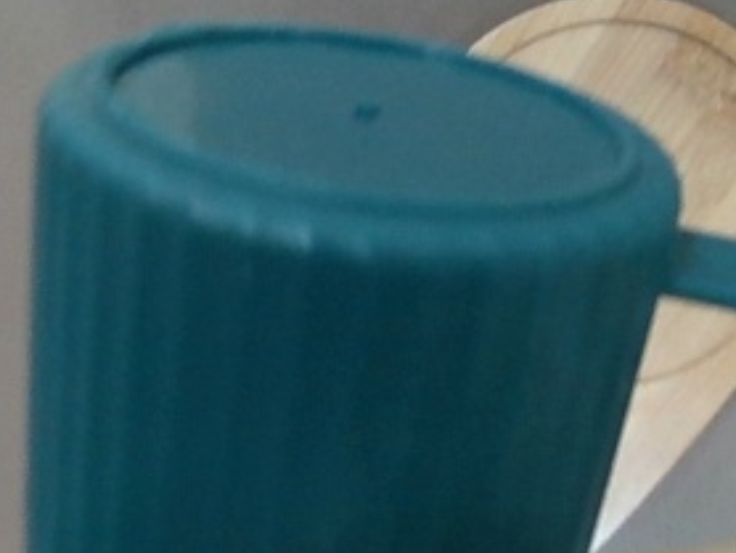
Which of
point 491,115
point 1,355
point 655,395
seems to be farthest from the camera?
point 1,355

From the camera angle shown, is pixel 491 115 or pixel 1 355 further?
pixel 1 355

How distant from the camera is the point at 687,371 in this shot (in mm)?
343

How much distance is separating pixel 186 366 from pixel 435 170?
3.6 cm

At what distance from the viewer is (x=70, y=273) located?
116 millimetres

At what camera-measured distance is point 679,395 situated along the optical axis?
344 millimetres

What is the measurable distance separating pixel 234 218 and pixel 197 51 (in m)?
0.049

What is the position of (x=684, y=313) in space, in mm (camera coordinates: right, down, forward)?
(104, 12, 343)

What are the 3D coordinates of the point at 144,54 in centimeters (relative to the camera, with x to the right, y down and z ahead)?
(-3.3, -3.3, 15.1)

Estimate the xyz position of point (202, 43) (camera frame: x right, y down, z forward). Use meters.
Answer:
(-0.024, -0.034, 0.149)

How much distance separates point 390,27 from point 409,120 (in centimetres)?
23.0

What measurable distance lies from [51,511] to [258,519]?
0.031 m

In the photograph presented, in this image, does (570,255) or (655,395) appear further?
(655,395)

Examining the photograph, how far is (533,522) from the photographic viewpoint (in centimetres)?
12.6

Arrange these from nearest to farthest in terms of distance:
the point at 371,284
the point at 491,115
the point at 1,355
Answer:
the point at 371,284 < the point at 491,115 < the point at 1,355

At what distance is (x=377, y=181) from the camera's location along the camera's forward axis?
0.111 metres

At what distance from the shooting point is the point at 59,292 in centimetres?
11.9

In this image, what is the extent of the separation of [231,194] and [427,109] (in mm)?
44

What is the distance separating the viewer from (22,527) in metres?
0.388

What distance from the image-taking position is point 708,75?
0.335 m

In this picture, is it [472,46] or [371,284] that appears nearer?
[371,284]

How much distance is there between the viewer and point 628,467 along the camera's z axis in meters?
0.349
